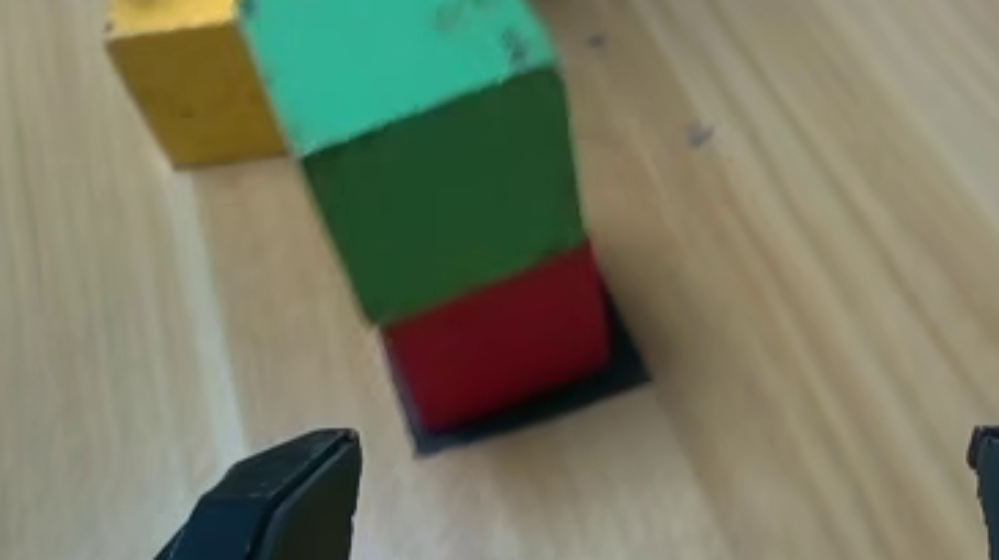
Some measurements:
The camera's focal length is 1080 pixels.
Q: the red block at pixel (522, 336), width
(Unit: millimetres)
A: ~40 millimetres
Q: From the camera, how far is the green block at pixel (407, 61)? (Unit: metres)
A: ~0.155 metres
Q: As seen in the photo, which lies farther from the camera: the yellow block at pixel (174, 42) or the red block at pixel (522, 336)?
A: the yellow block
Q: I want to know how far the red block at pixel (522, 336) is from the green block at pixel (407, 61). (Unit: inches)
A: ~2.3 inches
